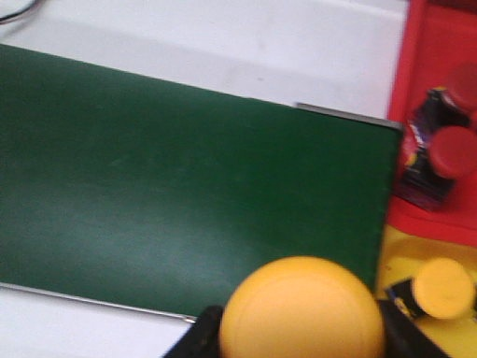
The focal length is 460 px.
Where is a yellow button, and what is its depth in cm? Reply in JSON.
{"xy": [301, 331], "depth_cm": 9.6}
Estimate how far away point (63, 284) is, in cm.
26.8
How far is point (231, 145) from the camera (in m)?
0.30
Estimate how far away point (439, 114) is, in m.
0.35
